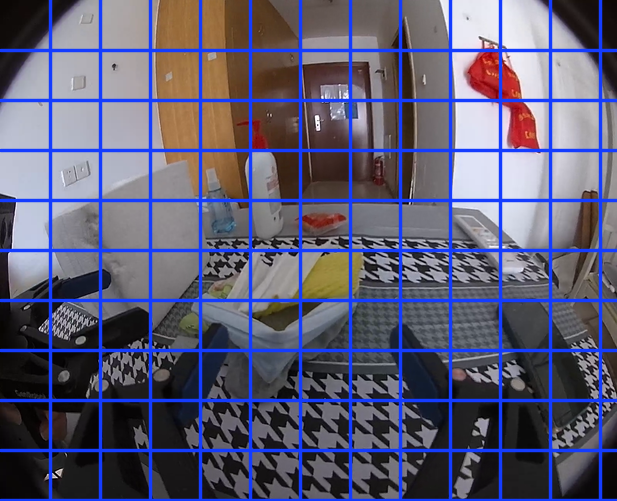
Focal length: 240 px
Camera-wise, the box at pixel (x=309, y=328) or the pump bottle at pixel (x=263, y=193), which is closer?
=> The box is the nearer one.
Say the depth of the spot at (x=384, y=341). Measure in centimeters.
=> About 19.9 centimetres from the camera.
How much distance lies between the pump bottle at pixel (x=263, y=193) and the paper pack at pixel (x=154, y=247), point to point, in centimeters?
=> ~18.8 centimetres
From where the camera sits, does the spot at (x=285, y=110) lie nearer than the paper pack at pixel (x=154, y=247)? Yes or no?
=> No
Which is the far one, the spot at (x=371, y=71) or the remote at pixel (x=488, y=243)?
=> The spot at (x=371, y=71), I'd say.
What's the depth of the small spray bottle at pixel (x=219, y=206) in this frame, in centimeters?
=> The depth is 41.1 centimetres.
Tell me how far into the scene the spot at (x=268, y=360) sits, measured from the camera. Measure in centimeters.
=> About 14.4 centimetres from the camera.
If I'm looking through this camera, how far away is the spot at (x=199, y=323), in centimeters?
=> 20.3 centimetres or so.
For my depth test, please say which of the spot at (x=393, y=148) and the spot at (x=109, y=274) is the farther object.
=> The spot at (x=393, y=148) is further away.
